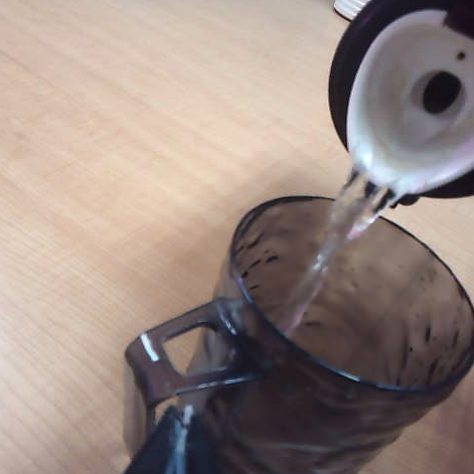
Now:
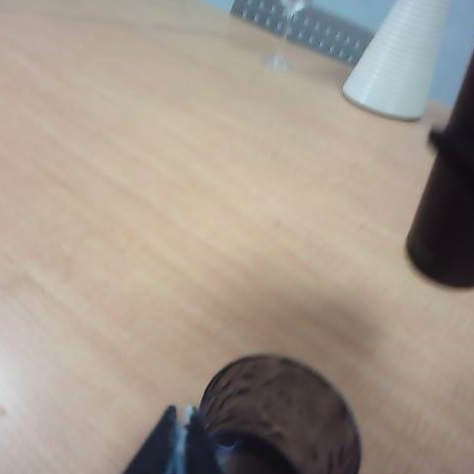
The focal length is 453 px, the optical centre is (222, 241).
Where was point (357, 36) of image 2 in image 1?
out of view
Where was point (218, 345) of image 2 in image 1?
[218, 236]
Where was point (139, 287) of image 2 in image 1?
[114, 171]
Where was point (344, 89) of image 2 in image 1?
[335, 6]
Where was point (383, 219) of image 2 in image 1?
hidden
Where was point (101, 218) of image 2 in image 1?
[62, 98]
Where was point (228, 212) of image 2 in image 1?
[219, 105]
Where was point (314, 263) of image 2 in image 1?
[323, 159]
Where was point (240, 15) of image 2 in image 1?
out of view
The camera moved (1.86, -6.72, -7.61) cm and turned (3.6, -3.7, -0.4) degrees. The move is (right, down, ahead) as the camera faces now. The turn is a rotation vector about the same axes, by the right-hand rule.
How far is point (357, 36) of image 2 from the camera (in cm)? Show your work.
Same point in image 1: out of view, so can't triangulate
Depth ≈ 114.9 cm
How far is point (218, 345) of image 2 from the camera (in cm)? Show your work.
Same point in image 1: (218, 236)
Lens distortion: small
Without the rotation = (218, 236) rotated by (-3.6, 3.7, 0.4) degrees = (247, 265)
Shift in y = 265 − 345 = -80 px
Pixels from centre = 265 − 241 = 24 px
Depth = (focal length × move down − pixels from centre × move ahead) ÷ shift = (453 × (-6.72) − 24 × (-7.61)) ÷ (-80) = (-3044.16 − (-182.64)) ÷ (-80) = -2861.52 ÷ (-80) = 35.8 cm
